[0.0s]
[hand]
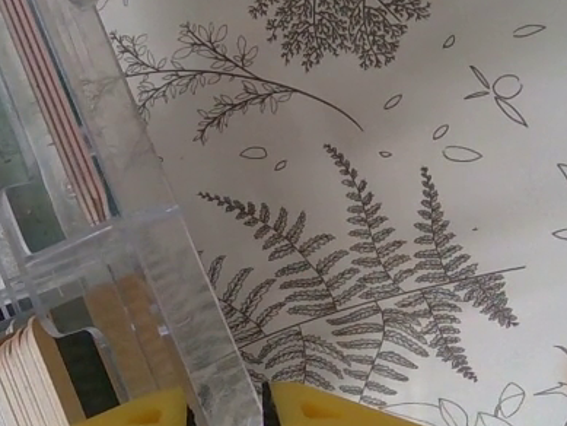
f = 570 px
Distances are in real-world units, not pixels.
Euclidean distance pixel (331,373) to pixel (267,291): 32 mm
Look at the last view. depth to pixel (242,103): 176 mm
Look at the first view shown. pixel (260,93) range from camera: 174 mm
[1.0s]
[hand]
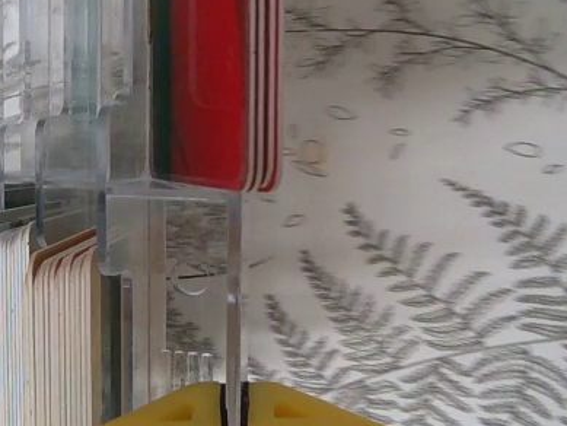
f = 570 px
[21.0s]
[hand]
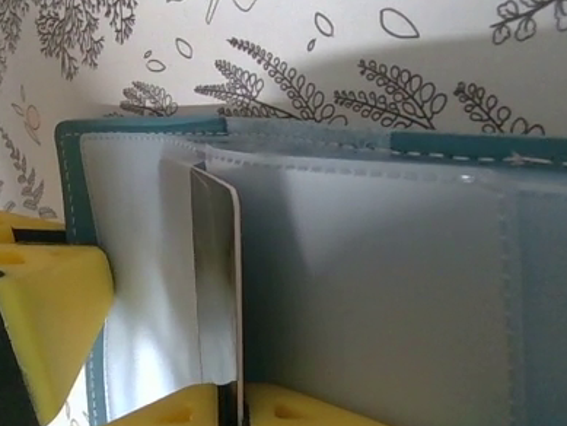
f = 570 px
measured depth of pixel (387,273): 84 mm
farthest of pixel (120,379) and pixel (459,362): Pixel (120,379)
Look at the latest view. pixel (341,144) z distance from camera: 96 mm
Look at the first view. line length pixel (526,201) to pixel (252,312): 86 mm
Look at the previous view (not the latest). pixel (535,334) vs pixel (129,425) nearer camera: Pixel (129,425)
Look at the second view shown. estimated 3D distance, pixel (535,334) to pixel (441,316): 26 mm
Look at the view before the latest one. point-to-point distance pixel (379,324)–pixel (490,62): 82 mm
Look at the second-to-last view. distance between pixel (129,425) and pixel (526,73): 142 mm
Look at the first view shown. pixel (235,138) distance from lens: 178 mm
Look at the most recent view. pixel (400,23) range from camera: 85 mm
